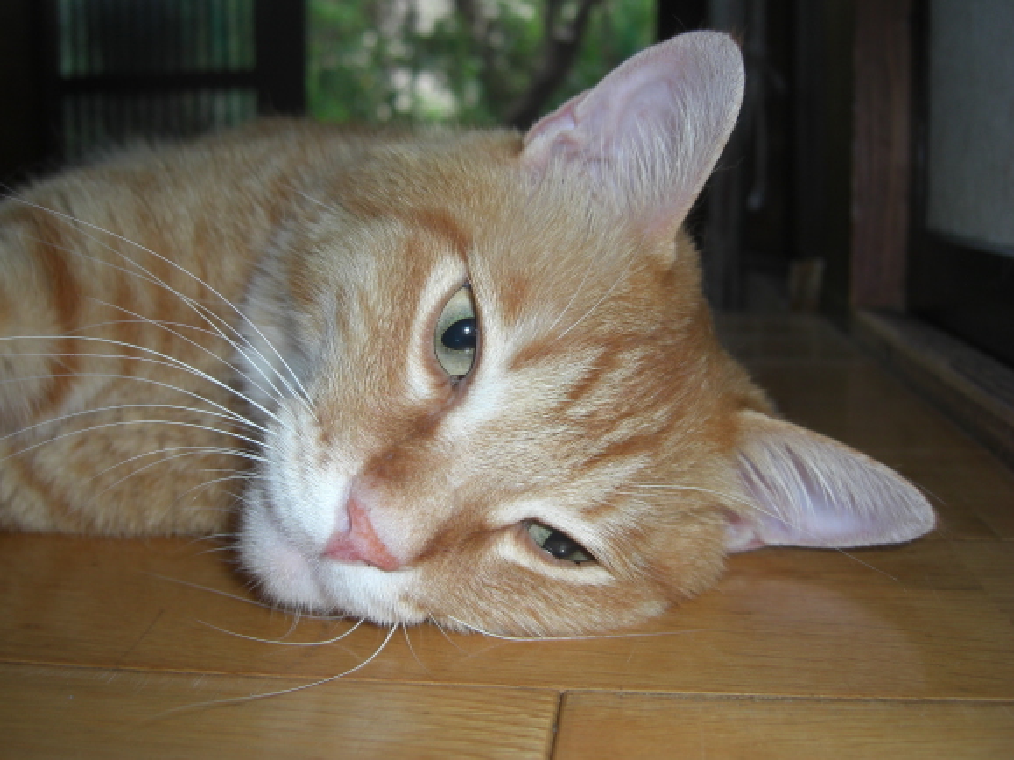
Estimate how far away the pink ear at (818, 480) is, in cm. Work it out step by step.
Edge pixels: (729, 516), (936, 515)
Real size ≈ 4.8 cm
Apparent size = √((936 − 729)² + (516 − 515)²) = 207 px
Focal length ≈ 1230 px
Depth = focal length × real size / apparent size = 1230 × 4.8 / 207 = 28.5 cm
